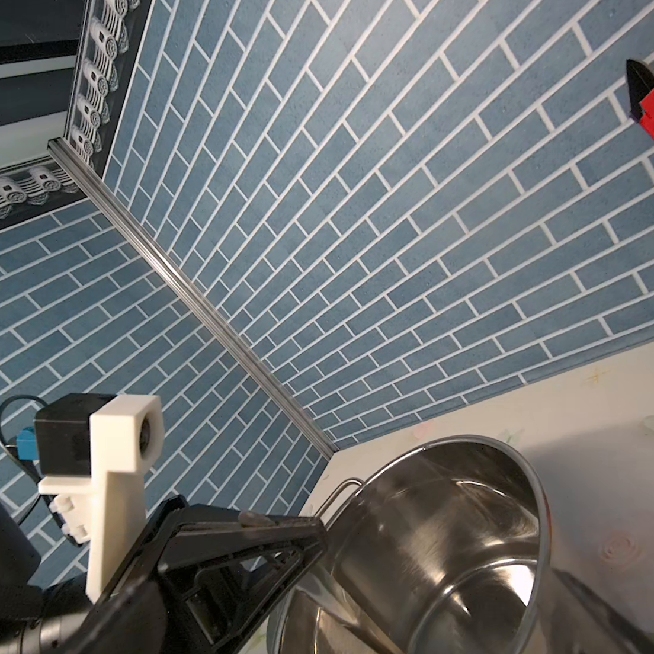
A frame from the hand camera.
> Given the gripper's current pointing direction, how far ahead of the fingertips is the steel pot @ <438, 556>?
255 mm
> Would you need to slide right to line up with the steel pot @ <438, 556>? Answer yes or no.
Yes
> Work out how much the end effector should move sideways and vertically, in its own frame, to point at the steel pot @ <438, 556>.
110 mm right, 299 mm down
